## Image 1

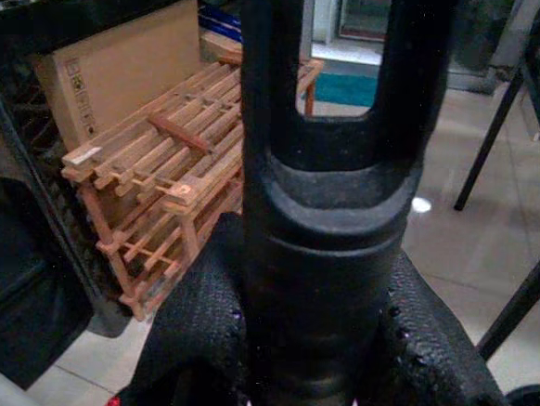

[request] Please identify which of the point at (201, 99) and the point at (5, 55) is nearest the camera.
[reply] Should be the point at (5, 55).
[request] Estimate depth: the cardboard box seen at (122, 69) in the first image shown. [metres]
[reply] The cardboard box seen at (122, 69) in the first image shown sits about 0.741 m away.
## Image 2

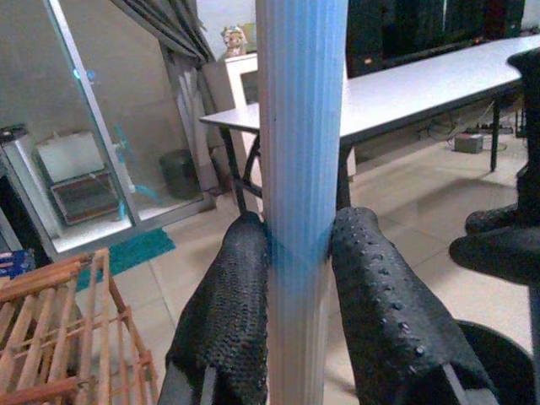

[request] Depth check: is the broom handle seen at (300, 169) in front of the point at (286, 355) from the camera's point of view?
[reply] yes
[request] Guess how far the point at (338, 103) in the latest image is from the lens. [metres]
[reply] Roughly 0.084 m from the viewpoint.
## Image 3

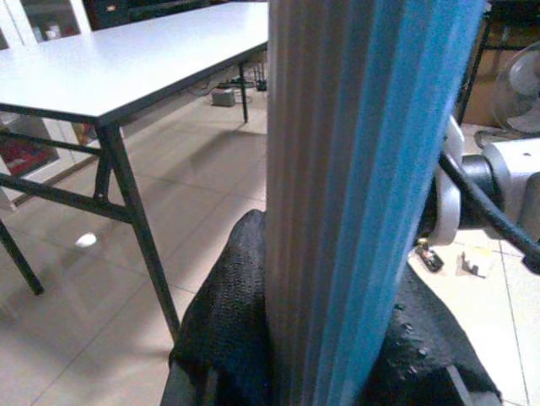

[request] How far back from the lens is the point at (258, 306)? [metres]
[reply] I'd say 0.061 m.
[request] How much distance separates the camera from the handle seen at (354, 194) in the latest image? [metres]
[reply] The camera is 0.047 m from the handle seen at (354, 194) in the latest image.
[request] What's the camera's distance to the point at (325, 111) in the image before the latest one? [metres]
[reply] Roughly 0.082 m.
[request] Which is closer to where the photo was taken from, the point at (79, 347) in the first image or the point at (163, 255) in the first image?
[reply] the point at (163, 255) in the first image
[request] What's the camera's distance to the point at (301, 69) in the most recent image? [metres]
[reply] Looks like 0.042 m.
